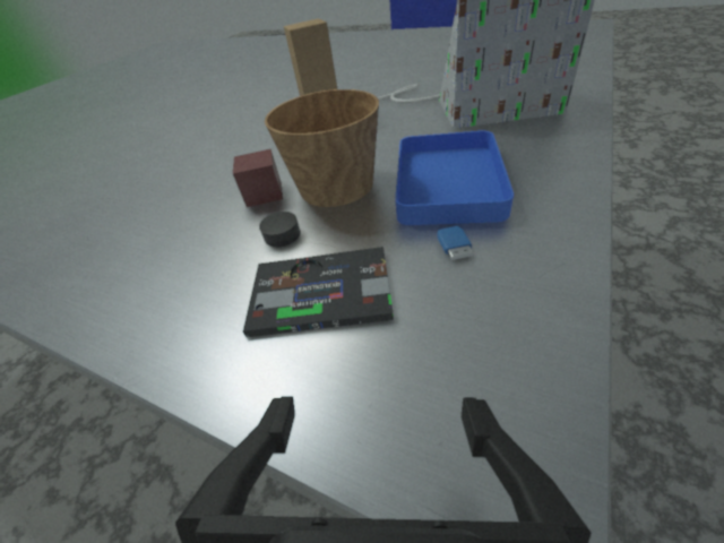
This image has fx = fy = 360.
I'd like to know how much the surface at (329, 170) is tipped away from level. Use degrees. 80
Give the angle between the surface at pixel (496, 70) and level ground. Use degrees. 90
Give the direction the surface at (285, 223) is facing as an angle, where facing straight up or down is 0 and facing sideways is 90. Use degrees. 1
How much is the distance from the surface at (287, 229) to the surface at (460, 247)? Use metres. 0.17
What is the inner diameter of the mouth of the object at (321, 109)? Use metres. 0.12
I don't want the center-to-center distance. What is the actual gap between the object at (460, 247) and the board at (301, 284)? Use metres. 0.05
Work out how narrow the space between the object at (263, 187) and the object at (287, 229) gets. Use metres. 0.05
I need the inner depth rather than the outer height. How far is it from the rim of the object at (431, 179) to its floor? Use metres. 0.02
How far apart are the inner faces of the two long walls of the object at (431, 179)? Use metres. 0.11
